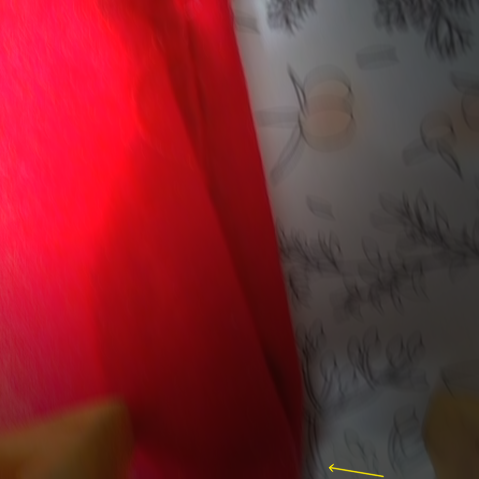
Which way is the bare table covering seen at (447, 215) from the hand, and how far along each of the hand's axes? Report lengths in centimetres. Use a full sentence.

Your fingertips get to the bare table covering seen at (447, 215) if you move the hand 3.4 centimetres to the right, 4.3 centimetres up and 1.2 centimetres forward.

